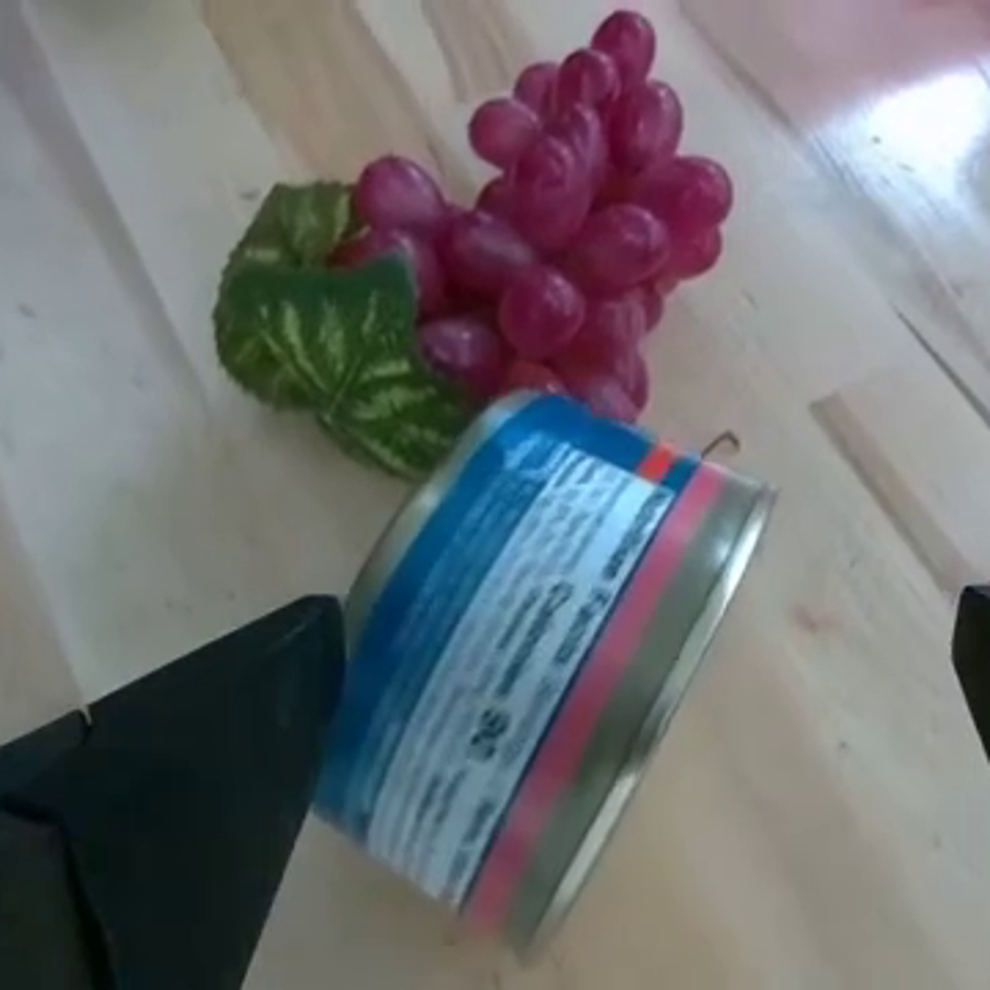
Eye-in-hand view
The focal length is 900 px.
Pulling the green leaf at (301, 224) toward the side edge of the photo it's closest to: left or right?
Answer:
left
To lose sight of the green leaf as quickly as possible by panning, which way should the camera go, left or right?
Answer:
right
